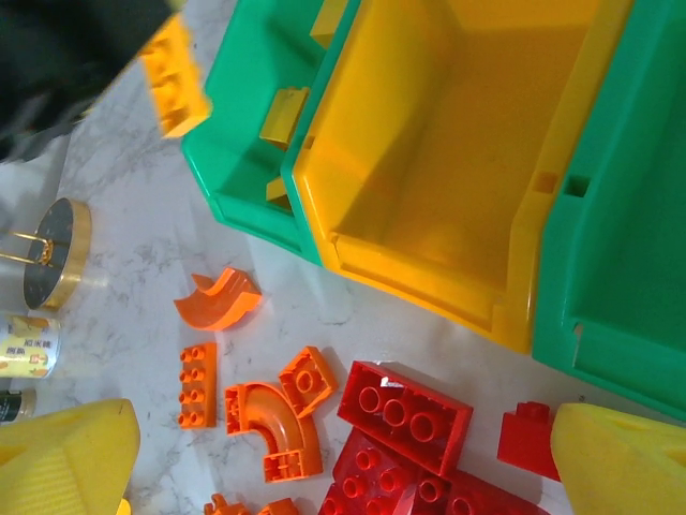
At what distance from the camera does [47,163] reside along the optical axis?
704 millimetres

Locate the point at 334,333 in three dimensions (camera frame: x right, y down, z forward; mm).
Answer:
(-5, 46, 271)

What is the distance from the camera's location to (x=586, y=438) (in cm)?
8.1

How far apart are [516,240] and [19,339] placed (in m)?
0.559

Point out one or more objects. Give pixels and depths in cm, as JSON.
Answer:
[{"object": "orange arch", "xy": [220, 298], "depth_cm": 32.7}]

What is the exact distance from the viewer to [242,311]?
0.317m

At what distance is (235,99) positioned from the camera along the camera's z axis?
29.4 cm

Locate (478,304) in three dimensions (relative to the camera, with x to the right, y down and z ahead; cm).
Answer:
(5.7, 1.8, 17.7)

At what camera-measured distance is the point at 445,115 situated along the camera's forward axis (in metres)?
0.253

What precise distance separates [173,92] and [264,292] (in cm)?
15.8

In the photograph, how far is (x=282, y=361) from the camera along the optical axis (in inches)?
11.49

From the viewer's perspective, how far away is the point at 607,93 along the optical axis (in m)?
0.129

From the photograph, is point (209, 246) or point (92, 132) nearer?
point (209, 246)

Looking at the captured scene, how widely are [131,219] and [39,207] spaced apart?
336 millimetres

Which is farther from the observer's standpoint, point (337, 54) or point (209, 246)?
point (209, 246)

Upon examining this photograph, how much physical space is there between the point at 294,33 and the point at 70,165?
50.6 cm

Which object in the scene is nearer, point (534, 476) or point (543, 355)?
point (543, 355)

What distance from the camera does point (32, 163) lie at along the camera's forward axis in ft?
2.255
